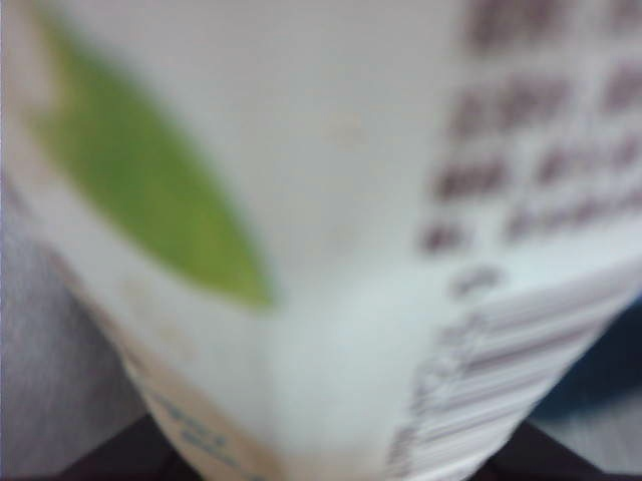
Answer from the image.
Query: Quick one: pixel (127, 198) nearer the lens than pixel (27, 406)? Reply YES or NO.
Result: YES
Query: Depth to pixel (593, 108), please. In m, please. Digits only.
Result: 0.04
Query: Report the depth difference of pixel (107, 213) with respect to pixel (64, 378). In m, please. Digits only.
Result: -0.12
